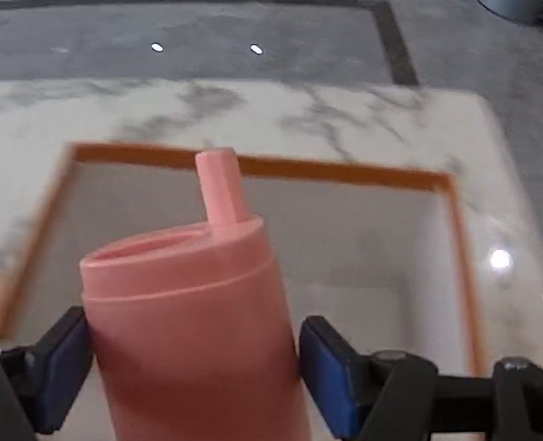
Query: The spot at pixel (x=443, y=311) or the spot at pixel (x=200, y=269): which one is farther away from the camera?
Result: the spot at pixel (x=443, y=311)
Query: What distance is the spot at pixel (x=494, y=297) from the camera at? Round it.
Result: ~0.40 m
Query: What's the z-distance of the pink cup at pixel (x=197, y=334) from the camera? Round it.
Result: ~0.12 m
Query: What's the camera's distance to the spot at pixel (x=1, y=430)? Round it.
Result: ~0.07 m
